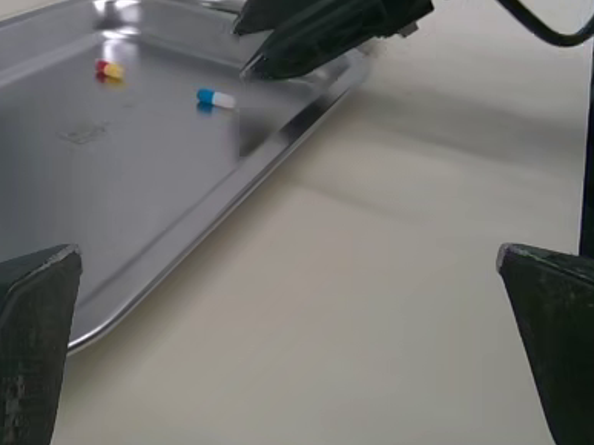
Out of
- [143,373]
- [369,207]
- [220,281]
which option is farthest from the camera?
[369,207]

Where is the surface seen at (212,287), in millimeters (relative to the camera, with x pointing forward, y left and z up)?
(204, 29, -22)

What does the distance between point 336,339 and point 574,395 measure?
111 mm

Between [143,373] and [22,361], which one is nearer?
[22,361]

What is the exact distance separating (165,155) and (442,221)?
0.418 feet

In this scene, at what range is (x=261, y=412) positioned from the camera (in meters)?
0.166

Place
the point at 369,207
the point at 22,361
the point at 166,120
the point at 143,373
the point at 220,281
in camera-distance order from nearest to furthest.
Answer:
the point at 22,361
the point at 143,373
the point at 220,281
the point at 369,207
the point at 166,120

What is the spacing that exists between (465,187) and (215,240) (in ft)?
0.400

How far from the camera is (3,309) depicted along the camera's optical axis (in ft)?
0.224

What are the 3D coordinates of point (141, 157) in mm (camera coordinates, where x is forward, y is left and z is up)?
(275, 72, 30)

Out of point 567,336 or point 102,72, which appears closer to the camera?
point 567,336

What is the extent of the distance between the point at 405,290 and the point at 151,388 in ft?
0.314

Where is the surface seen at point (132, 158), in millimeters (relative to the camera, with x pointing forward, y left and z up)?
(273, 76, 30)

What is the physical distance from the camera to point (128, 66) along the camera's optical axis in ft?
1.204

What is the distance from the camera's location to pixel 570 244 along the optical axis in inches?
10.03

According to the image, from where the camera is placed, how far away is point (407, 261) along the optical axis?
23.1 centimetres

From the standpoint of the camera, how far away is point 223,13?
397 mm

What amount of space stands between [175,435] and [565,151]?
0.257 metres

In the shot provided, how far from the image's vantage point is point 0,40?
1.093 ft

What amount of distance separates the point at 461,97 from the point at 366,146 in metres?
0.099

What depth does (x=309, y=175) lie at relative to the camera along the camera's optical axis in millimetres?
272

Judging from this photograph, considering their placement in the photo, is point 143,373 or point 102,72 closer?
point 143,373

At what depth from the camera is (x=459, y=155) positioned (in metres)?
0.305
